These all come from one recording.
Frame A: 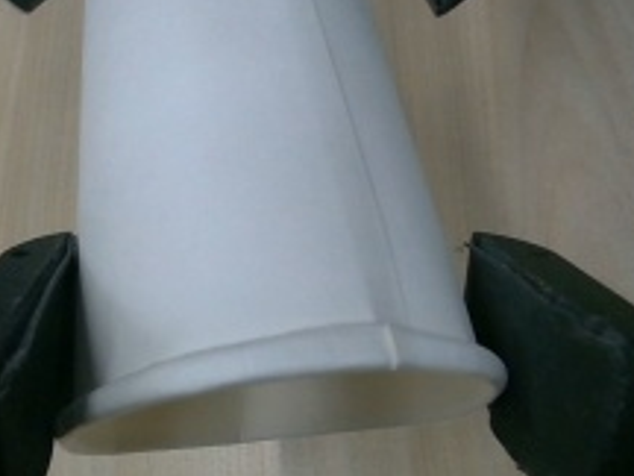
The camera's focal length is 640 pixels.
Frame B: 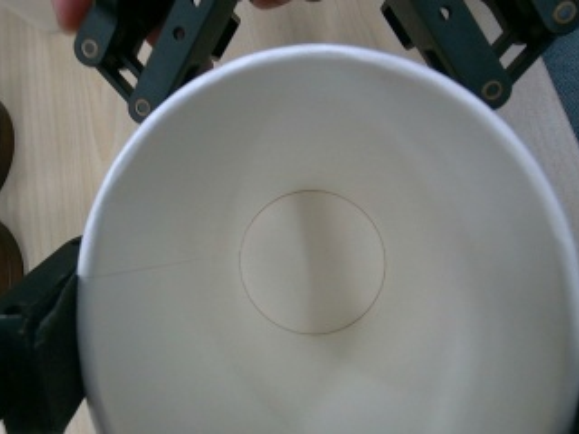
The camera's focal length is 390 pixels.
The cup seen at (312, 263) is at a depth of 150 mm.
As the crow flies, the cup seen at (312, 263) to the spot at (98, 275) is 92 mm.
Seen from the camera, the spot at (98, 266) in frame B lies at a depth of 68 mm.
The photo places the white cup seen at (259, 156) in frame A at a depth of 71 mm.
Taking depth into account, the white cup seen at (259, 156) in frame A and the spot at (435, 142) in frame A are 115 mm apart.
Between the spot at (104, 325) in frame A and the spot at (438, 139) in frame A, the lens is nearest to the spot at (104, 325) in frame A.
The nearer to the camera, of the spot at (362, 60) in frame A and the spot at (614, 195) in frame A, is the spot at (362, 60) in frame A.
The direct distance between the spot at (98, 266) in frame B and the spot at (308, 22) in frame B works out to 217 mm.
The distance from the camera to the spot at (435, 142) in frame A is 178 mm.
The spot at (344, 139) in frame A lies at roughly 76 mm from the camera.
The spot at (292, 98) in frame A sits 76 mm from the camera.
